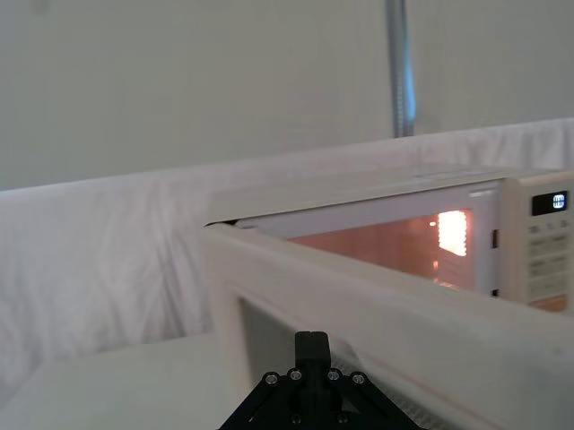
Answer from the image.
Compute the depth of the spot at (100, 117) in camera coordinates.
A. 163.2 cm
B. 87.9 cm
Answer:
B
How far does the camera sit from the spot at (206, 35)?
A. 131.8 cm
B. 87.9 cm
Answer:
B
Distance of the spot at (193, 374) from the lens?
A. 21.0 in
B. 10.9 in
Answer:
A
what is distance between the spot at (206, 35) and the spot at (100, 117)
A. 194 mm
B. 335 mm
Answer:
B
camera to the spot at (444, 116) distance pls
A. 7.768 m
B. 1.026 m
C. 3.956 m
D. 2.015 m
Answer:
B
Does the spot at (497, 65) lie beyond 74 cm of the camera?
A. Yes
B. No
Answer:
A
